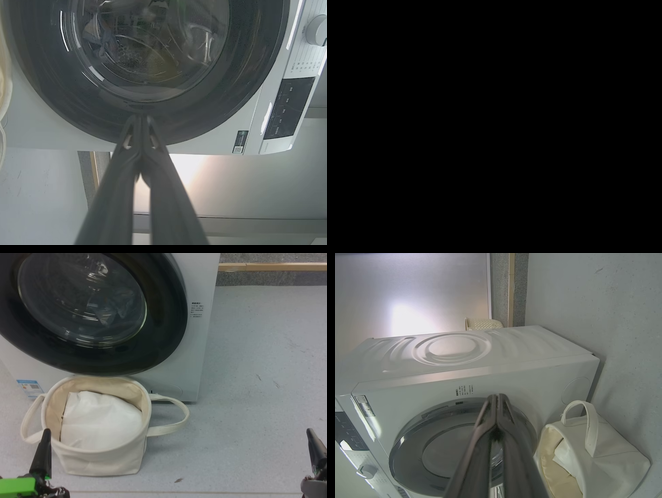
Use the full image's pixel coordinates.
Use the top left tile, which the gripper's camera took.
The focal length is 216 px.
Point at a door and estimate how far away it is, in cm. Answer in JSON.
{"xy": [260, 33], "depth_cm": 37.8}
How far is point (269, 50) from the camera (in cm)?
37.7
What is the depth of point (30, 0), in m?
0.362
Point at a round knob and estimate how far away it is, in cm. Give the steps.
Position in the image: (321, 29)
Edges: (316, 45), (323, 14)
Size in the image = √((323 − 316)² + (45 − 14)²) = 32 px
True size ≈ 5.9 cm
Depth = focal length × true size ÷ size in the image = 216 × 5.9 ÷ 32 = 39.8 cm
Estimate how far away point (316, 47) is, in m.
0.433
